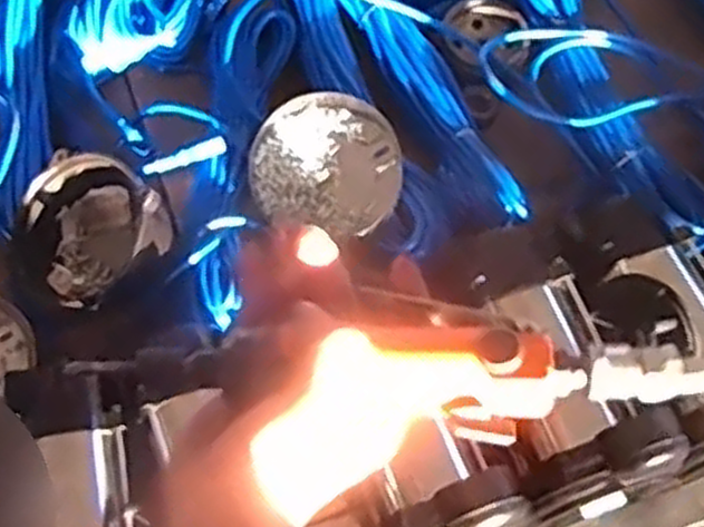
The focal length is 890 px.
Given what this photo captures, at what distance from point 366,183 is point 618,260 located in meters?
0.229

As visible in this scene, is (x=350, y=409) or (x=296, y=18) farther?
(x=296, y=18)

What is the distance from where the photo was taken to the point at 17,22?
2.775 feet

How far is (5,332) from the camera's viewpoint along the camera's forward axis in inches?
29.38

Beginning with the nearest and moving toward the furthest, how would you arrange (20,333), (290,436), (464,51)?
(290,436), (20,333), (464,51)

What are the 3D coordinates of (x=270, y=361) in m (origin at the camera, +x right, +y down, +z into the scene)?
(-0.035, 0.041, 0.371)

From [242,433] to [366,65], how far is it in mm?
601

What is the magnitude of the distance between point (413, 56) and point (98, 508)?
53.2 cm

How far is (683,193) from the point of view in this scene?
857 mm

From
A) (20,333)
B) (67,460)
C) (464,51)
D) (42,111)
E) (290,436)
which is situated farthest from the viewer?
(464,51)

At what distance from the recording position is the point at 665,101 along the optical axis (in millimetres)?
923

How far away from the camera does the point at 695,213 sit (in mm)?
846

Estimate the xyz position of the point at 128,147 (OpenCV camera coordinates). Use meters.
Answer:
(-0.211, -0.109, 0.824)

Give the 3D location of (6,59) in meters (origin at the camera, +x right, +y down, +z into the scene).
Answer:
(-0.331, -0.195, 0.828)

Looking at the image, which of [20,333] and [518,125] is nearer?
[20,333]

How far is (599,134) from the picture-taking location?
874 mm

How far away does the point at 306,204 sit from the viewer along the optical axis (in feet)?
2.660

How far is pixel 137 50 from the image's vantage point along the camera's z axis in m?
0.831

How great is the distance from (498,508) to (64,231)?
448 mm

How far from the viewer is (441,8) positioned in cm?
96.9

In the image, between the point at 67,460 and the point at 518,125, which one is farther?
the point at 518,125

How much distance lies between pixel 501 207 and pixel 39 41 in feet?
1.549

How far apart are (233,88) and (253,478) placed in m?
0.581
